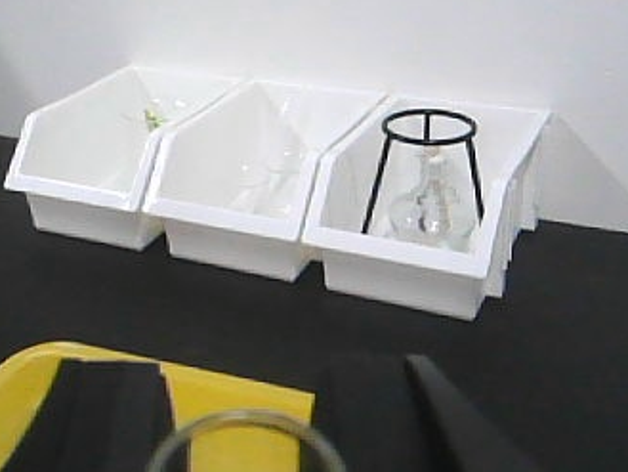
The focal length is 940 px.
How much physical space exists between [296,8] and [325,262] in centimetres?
29.8

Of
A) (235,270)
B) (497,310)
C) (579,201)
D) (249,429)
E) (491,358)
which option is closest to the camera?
(249,429)

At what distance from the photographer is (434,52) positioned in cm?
92.7

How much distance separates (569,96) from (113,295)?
0.457m

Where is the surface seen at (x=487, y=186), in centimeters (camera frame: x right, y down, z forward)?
(15.2, -4.4, 84.3)

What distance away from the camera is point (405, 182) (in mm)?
846

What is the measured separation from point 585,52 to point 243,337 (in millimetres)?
406

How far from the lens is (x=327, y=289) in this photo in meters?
0.831

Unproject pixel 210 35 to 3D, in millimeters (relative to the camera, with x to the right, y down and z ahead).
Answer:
(-112, -219, 1014)

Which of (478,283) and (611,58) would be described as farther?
(611,58)

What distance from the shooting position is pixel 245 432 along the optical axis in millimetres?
108

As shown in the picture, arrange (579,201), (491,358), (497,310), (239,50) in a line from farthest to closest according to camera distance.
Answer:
(239,50), (579,201), (497,310), (491,358)

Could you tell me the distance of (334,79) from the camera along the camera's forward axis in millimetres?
979

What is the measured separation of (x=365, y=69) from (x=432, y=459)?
885mm

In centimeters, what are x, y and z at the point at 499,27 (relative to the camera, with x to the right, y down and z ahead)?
(17.3, -19.6, 89.2)

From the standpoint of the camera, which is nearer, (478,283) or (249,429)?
(249,429)

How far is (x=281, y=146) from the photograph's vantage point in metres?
1.017

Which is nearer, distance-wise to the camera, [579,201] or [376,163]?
[376,163]

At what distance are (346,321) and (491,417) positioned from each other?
15.5 centimetres

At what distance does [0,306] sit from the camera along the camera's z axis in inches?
31.89

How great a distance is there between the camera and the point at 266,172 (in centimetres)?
101.4

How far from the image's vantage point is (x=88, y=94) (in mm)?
989

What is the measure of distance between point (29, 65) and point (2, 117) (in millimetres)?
92
